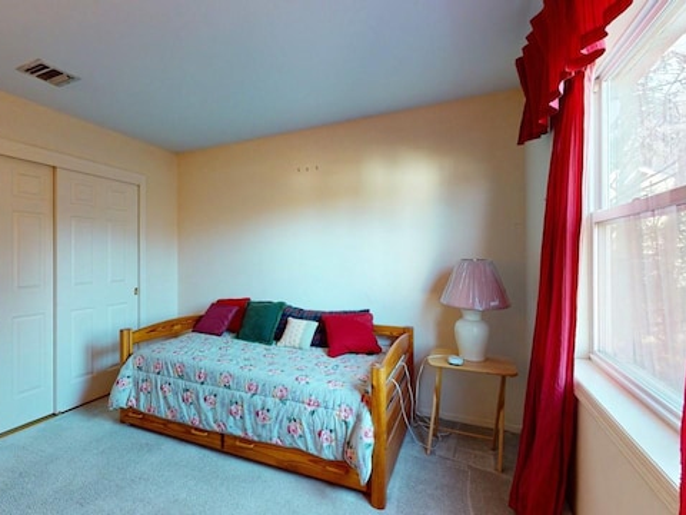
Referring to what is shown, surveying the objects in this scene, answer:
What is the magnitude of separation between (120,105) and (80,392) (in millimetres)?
2455

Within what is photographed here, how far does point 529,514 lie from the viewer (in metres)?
1.65

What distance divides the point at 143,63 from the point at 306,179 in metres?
1.59

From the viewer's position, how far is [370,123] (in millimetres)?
3050

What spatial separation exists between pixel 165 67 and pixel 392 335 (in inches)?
98.4

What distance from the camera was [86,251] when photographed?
9.31 ft

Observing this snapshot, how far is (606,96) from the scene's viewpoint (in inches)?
63.5

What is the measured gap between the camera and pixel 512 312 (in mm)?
2715

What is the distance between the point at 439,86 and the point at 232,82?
4.76ft

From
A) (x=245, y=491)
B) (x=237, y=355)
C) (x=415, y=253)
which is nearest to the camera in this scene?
(x=245, y=491)

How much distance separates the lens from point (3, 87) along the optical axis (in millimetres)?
2152

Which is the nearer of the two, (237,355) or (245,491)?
(245,491)

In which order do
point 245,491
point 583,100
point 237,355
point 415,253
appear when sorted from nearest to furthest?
point 583,100, point 245,491, point 237,355, point 415,253

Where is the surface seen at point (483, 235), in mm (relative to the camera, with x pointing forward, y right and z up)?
(2783, 1028, 165)

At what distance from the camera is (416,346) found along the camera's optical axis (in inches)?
115

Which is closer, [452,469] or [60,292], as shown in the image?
[452,469]

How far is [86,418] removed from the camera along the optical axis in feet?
8.43

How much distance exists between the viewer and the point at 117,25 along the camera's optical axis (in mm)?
1649

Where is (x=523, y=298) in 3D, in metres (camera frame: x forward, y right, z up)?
(2.69, 1.26, -0.29)

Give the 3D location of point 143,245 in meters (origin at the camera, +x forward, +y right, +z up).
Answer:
(3.35, -2.06, 0.12)

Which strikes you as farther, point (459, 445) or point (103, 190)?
point (103, 190)

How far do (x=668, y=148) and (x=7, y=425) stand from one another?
12.9 feet

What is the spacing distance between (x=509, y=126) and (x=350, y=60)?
132 centimetres
